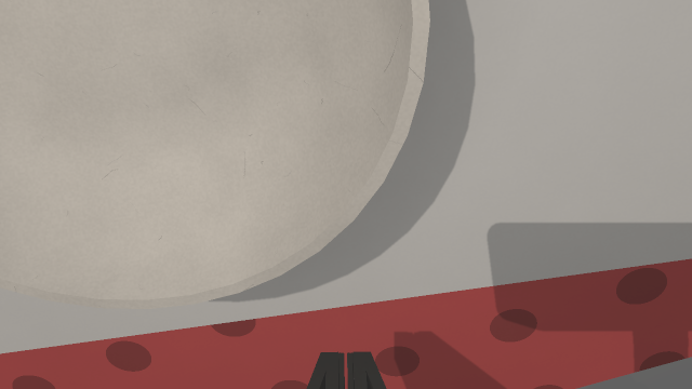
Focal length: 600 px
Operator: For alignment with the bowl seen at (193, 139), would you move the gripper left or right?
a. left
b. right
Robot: a. left
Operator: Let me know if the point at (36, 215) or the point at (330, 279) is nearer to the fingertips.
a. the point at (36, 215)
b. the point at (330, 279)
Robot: b. the point at (330, 279)
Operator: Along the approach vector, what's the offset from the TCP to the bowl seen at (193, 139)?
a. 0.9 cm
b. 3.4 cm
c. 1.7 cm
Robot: b. 3.4 cm
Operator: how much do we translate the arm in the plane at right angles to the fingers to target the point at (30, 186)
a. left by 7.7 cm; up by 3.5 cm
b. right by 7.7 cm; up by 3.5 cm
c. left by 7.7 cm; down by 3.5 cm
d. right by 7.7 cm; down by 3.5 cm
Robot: a. left by 7.7 cm; up by 3.5 cm
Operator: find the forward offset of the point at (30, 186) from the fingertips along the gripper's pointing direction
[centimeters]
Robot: 2.8 cm.
